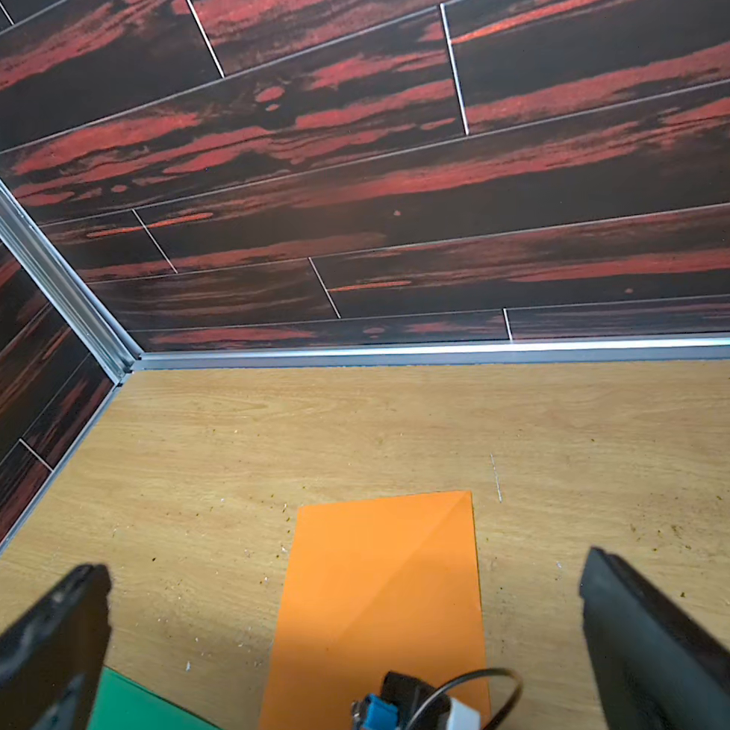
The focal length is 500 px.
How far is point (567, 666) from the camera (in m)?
0.374
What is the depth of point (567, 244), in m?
0.533
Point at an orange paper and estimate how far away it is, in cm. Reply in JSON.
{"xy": [382, 573], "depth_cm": 47.3}
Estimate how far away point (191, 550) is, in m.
0.568
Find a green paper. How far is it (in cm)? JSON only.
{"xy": [139, 722], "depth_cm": 45.4}
